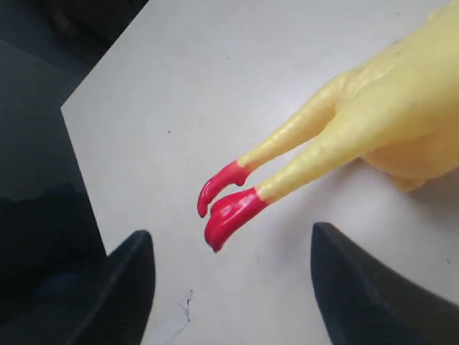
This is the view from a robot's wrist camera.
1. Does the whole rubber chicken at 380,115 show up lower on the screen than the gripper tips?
No.
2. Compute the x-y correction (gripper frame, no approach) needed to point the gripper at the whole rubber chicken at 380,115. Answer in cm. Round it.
You'd move 7 cm right and 4 cm up.
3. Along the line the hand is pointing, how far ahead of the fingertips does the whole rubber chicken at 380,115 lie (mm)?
Roughly 54 mm ahead of the tips.
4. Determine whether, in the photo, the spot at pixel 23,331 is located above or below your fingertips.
In the photo, the spot at pixel 23,331 is below the fingertips.
